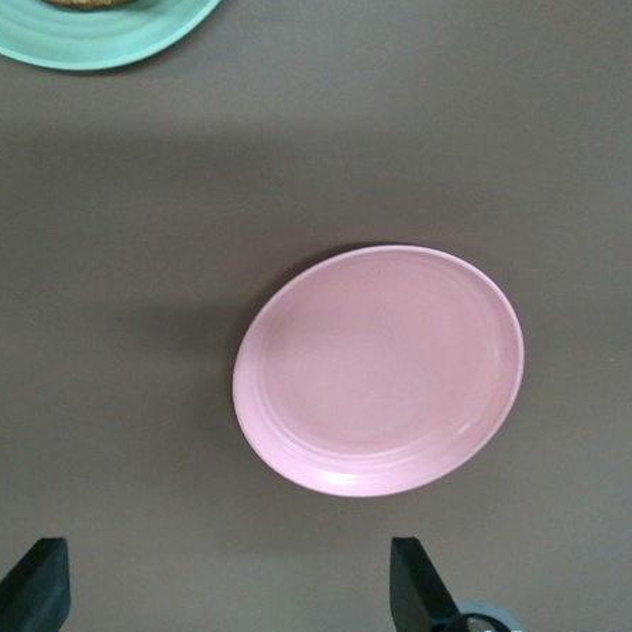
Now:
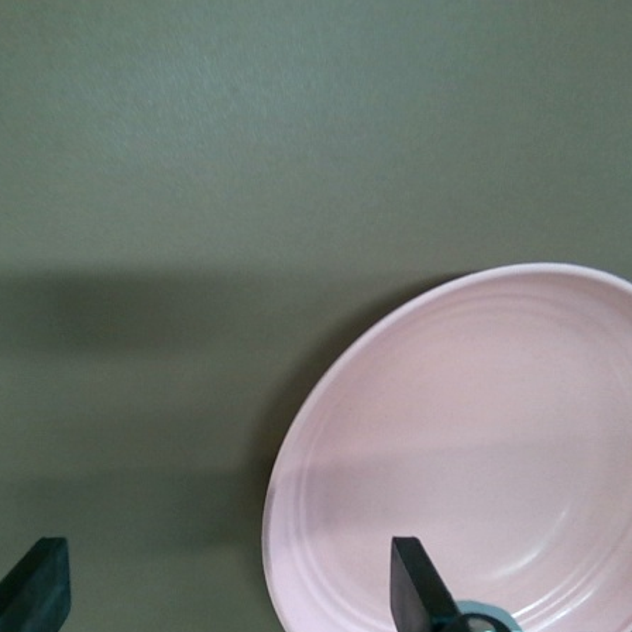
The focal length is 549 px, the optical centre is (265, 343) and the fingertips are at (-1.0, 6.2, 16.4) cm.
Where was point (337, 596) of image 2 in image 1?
[279, 421]
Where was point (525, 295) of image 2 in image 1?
[411, 262]
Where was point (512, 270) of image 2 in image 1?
[410, 248]
